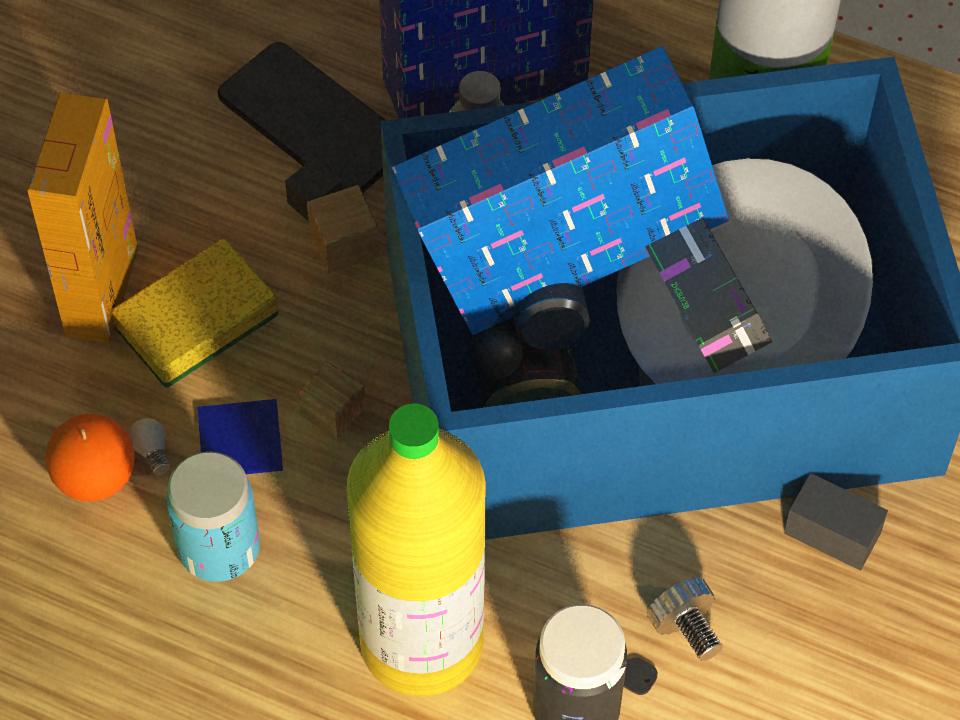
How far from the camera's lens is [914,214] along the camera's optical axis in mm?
1811

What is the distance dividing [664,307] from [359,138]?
31.2 cm

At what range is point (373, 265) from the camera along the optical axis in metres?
1.969

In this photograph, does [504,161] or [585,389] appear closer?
[504,161]

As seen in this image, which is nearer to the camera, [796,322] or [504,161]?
[504,161]

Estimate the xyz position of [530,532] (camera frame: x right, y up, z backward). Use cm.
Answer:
(3.7, -12.6, -184.9)

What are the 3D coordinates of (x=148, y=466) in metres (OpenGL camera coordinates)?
(-0.245, -0.079, -1.877)

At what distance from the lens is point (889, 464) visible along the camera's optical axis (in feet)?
6.058

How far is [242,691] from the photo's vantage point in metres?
1.786

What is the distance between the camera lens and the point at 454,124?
182.8 centimetres

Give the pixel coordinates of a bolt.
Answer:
(687, 616)

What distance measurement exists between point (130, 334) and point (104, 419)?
91 mm

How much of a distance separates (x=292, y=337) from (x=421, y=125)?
211 millimetres

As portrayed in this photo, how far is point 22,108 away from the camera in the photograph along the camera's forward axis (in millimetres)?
2044

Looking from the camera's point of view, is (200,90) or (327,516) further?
(200,90)

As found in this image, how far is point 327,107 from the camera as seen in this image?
2036 millimetres

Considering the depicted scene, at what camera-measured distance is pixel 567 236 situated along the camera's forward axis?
5.745 feet

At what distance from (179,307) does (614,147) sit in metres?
0.405

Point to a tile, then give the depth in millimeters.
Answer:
(243, 434), 1886 millimeters
